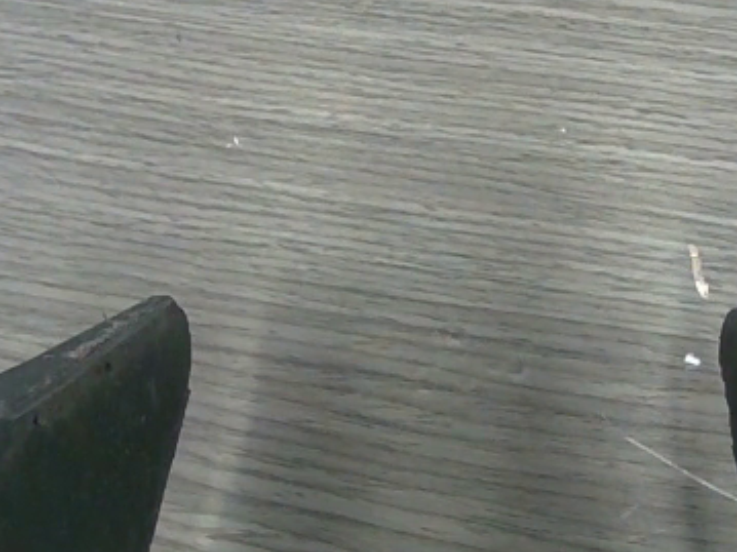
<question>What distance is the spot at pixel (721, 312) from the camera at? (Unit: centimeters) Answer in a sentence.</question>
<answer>The camera is separated from the spot at pixel (721, 312) by 16.9 centimeters.</answer>
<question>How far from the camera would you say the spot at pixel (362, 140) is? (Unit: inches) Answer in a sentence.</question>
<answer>The camera is separated from the spot at pixel (362, 140) by 7.6 inches.</answer>
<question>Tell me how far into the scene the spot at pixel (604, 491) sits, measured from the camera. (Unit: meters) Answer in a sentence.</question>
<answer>The estimated depth of the spot at pixel (604, 491) from the camera is 0.165 meters.</answer>
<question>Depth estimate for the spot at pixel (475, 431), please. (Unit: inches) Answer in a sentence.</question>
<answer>The spot at pixel (475, 431) sits 6.8 inches from the camera.</answer>
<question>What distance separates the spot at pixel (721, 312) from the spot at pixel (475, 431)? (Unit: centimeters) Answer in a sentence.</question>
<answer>distance from the spot at pixel (721, 312) to the spot at pixel (475, 431) is roughly 5.4 centimeters</answer>
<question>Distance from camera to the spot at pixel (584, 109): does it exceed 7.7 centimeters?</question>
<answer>yes</answer>
